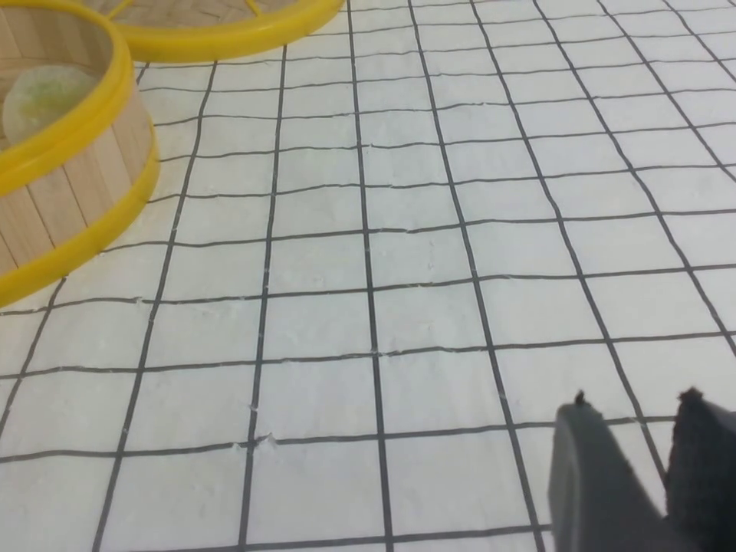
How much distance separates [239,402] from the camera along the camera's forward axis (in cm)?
27.1

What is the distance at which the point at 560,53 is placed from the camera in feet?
1.553

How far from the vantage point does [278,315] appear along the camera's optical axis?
1.000 feet

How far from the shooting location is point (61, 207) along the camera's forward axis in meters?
0.315

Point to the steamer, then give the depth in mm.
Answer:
[12,222], 300 mm

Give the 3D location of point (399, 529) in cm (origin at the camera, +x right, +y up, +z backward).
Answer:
(1.1, -8.4, -22.9)

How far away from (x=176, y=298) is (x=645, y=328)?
203 millimetres

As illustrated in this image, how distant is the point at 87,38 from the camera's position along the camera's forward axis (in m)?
0.404

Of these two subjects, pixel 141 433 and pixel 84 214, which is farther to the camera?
pixel 84 214

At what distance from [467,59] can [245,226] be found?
21.5 centimetres

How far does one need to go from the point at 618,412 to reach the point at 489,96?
24.1 centimetres

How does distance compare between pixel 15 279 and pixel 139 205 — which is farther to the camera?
pixel 139 205

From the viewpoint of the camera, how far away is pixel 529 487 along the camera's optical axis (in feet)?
0.779

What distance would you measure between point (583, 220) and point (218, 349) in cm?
18.5

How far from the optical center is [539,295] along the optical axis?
12.00 inches

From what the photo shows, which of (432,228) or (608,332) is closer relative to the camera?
(608,332)

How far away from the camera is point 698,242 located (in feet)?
1.068

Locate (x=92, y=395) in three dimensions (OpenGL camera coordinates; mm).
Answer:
(-110, -48, -277)
